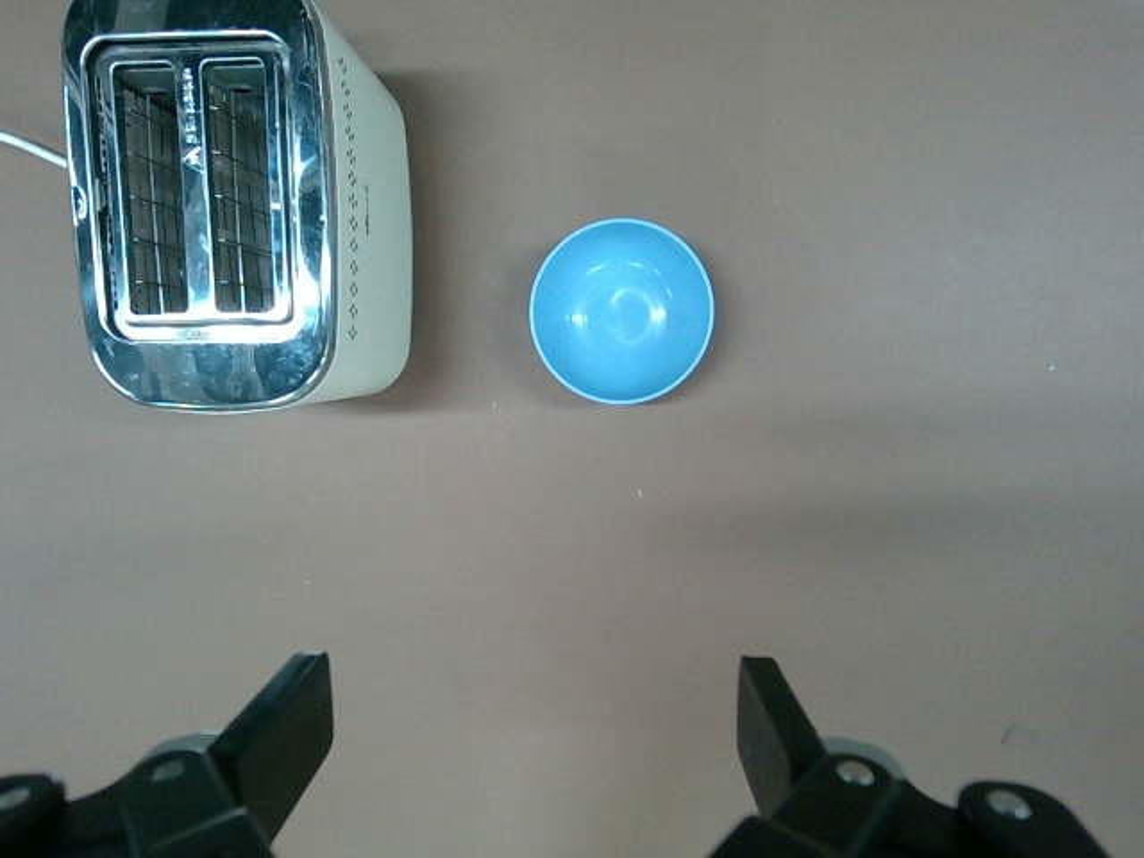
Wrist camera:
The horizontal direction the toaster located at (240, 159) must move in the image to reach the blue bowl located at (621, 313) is right.
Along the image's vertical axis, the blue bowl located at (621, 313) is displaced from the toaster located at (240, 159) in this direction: down.
